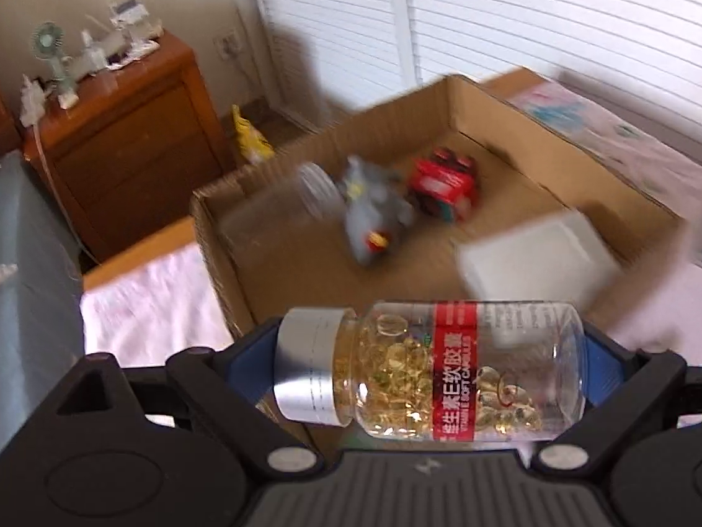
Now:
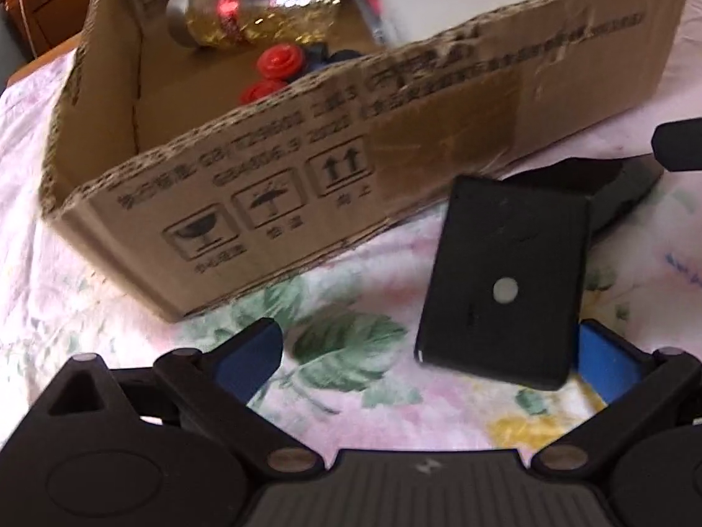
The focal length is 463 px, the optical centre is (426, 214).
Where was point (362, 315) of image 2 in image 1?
hidden
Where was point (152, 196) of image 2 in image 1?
hidden
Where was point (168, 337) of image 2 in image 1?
hidden
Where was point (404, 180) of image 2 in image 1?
hidden
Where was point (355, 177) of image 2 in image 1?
hidden
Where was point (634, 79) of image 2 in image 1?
[641, 294]
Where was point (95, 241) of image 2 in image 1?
hidden
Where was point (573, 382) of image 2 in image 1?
hidden
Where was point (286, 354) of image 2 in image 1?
hidden
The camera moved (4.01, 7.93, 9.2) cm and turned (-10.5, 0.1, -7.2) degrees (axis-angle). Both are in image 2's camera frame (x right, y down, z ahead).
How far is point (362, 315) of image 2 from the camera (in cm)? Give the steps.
Same point in image 1: hidden, so can't triangulate
Depth by eye ≈ 16.0 cm
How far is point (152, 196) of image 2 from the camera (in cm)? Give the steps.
Same point in image 1: hidden, so can't triangulate
Depth by eye ≈ 10.9 cm
